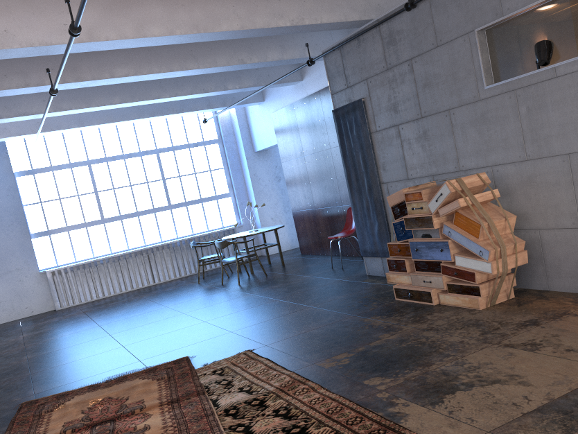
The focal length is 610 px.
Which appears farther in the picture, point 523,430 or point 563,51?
point 563,51

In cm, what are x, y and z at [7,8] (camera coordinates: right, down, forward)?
(-279, -206, 638)

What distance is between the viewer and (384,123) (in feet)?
26.3

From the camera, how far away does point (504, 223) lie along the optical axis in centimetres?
591

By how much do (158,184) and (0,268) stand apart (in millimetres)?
3749

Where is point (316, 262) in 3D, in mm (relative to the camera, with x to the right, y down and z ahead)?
(532, 881, 11861)

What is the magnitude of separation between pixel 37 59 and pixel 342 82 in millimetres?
4018

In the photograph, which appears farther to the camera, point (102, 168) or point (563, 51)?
point (102, 168)

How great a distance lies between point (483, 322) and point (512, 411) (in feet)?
6.56

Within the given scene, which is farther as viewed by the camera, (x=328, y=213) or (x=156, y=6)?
(x=328, y=213)

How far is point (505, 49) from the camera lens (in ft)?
20.0

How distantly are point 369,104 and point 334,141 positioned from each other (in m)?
3.09

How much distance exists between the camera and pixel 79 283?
13322mm

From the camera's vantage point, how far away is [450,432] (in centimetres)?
343

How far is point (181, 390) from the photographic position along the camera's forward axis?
5.31m

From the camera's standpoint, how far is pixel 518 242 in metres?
5.81

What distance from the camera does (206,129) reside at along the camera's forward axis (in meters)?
15.0

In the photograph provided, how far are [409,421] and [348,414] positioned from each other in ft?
1.43

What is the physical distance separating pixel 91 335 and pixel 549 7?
736 cm

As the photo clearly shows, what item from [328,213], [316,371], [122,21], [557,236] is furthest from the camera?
[328,213]

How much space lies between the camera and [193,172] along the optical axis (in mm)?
14809

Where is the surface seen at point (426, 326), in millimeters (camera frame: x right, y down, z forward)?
(1305, 1041, 5718)

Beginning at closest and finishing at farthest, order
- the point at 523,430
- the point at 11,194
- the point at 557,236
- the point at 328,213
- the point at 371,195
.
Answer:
1. the point at 523,430
2. the point at 557,236
3. the point at 371,195
4. the point at 328,213
5. the point at 11,194
